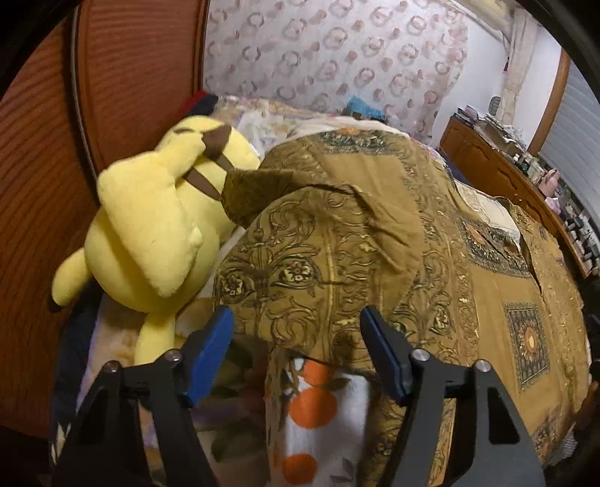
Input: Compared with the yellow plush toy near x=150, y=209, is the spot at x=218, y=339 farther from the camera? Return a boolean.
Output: false
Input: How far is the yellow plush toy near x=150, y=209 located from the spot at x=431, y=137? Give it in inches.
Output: 95.0 in
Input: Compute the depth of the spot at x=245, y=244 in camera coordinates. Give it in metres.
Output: 0.146 m
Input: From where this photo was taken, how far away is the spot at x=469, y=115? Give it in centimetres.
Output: 140.9 cm
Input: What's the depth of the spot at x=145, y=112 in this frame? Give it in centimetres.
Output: 50.6 cm
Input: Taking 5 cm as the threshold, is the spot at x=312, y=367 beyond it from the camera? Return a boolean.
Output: true
